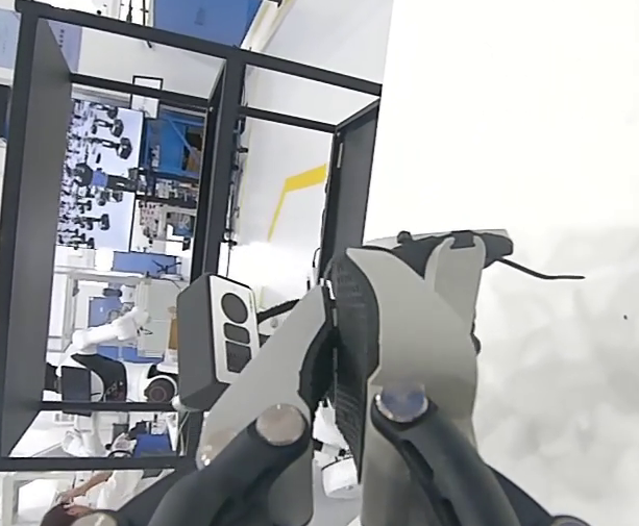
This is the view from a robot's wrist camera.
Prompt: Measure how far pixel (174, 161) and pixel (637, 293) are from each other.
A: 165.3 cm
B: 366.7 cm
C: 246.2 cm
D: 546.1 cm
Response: B

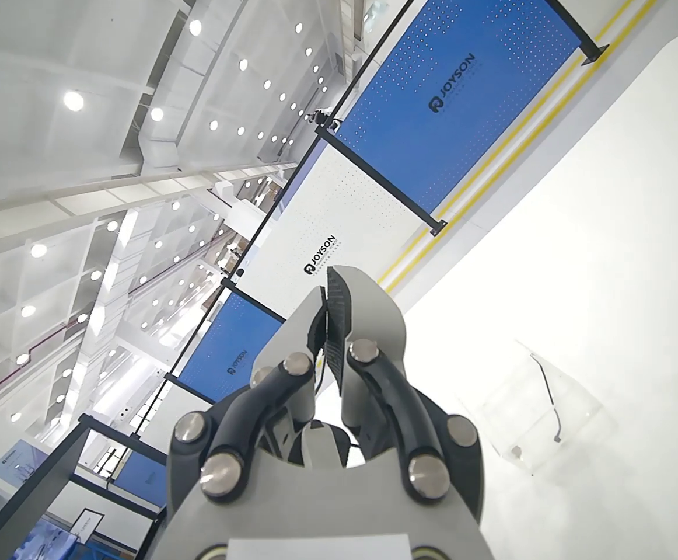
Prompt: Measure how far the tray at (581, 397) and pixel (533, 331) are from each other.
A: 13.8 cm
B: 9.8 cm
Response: B

